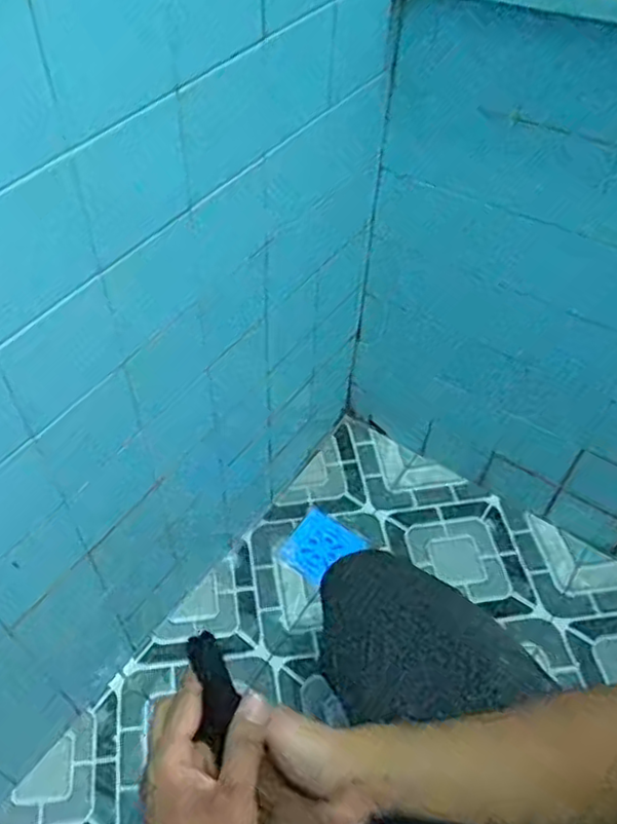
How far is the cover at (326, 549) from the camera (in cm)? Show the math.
Endpoints: (342, 525), (300, 576)
Actual size ≈ 10.7 cm
Size in pixels = √((342 - 300)² + (576 - 525)²) = 66 px
Focal length ≈ 650 px
Distance = focal length · actual size / size in pixels = 650 · 10.7 / 66 = 105.4 cm
